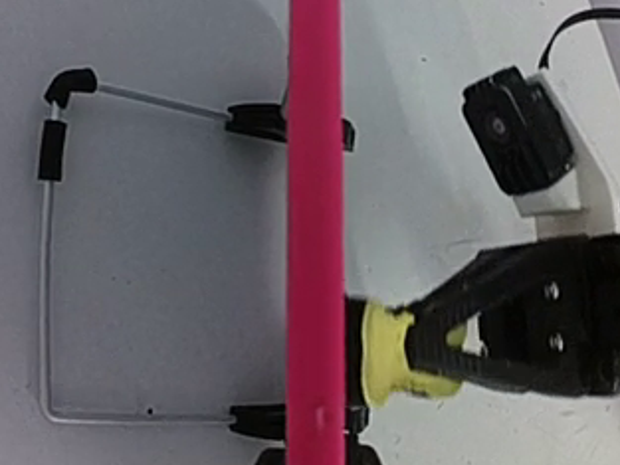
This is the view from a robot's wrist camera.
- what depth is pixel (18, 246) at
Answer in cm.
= 27.6
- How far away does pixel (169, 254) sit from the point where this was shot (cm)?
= 32.3
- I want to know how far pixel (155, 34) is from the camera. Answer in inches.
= 13.1
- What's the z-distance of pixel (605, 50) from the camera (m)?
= 0.671
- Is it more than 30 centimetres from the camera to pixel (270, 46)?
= yes
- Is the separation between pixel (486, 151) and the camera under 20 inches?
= yes
